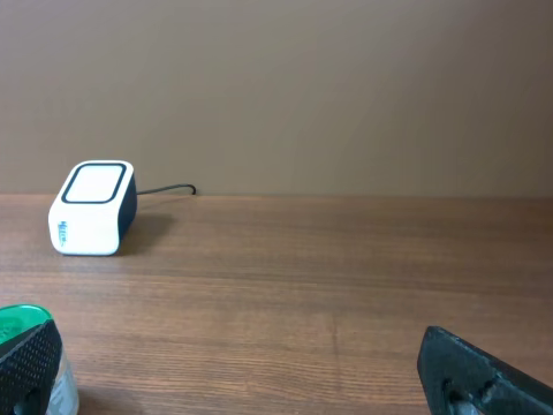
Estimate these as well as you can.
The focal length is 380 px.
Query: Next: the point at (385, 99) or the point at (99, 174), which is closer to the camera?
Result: The point at (99, 174)
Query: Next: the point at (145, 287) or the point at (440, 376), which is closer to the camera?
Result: The point at (440, 376)
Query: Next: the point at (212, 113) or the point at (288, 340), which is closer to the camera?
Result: The point at (288, 340)
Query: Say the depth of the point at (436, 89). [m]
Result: ~0.571 m
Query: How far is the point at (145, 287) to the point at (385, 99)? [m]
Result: ~0.431 m
